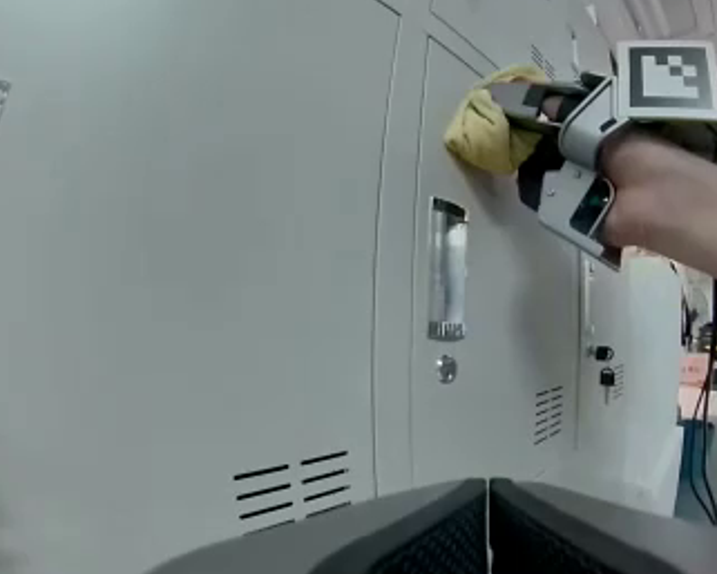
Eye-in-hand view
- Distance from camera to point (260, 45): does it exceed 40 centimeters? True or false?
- false
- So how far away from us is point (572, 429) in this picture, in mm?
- 358 millimeters
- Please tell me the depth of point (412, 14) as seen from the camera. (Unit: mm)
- 250 millimeters
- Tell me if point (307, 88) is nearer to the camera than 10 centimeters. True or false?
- false
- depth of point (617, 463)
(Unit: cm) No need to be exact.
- 46 centimeters
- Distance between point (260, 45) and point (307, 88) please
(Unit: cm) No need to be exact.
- 4 centimeters
